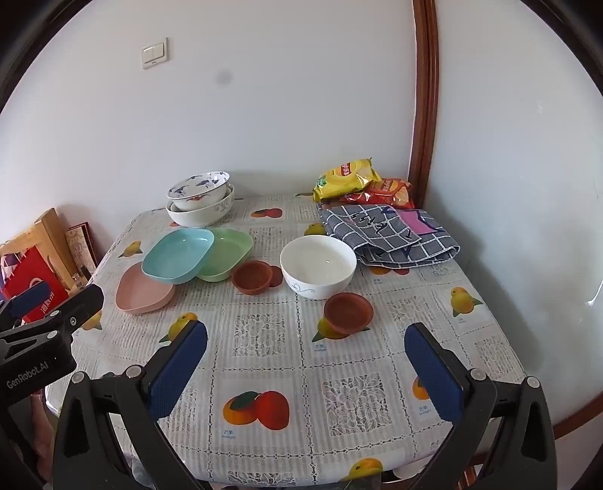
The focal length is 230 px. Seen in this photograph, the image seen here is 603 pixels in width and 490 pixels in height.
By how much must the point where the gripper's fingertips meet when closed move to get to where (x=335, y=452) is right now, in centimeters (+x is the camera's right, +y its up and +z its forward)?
(3.3, -18.6, 6.4)

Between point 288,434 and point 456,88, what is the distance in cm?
83.5

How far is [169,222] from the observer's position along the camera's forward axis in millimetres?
591

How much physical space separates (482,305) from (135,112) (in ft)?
3.358

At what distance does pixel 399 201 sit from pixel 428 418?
48.1 centimetres

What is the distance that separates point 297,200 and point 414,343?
1.988ft

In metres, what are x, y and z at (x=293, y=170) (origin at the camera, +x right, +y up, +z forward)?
(-0.039, 0.263, 0.676)

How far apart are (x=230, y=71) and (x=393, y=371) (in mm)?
768

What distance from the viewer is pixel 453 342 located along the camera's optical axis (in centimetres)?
29.2

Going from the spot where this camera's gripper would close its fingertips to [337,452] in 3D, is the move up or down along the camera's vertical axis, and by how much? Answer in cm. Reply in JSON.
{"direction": "down", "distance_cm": 18.6}

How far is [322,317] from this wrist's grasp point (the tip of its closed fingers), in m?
0.229

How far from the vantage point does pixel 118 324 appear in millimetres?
318

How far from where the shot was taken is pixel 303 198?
26.39 inches

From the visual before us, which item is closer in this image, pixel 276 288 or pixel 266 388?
pixel 266 388

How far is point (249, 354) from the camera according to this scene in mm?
297

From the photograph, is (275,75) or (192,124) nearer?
(275,75)

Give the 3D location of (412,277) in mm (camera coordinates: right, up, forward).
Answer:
(201, -40, 408)

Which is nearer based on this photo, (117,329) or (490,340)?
(490,340)

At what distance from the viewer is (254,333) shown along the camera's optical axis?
0.326 m

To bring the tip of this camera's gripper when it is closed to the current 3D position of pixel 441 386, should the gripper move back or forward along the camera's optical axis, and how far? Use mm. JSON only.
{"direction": "back", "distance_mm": 61}

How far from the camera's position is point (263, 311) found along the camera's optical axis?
0.361 metres

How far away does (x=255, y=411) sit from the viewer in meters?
0.235

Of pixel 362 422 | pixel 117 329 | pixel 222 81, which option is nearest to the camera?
pixel 362 422

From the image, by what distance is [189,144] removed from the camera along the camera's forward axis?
57.2cm

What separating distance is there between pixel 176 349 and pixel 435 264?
480 mm

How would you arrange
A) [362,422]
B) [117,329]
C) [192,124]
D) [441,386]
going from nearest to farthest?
1. [441,386]
2. [362,422]
3. [117,329]
4. [192,124]

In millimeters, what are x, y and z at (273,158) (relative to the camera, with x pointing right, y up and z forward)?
(-99, 293, 644)
